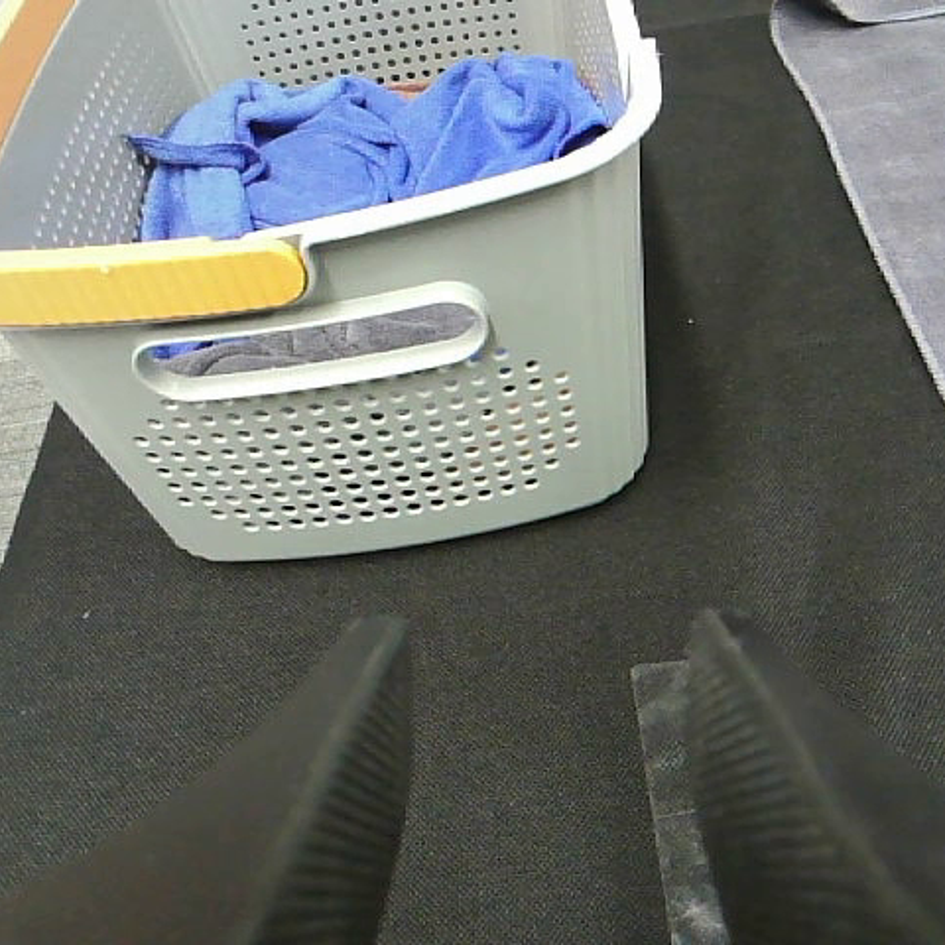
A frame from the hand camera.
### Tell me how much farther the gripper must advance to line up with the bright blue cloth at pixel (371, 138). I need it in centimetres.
Something like 43.6 centimetres.

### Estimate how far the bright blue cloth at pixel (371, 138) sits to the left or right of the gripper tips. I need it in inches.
3.4 inches left, more or less.

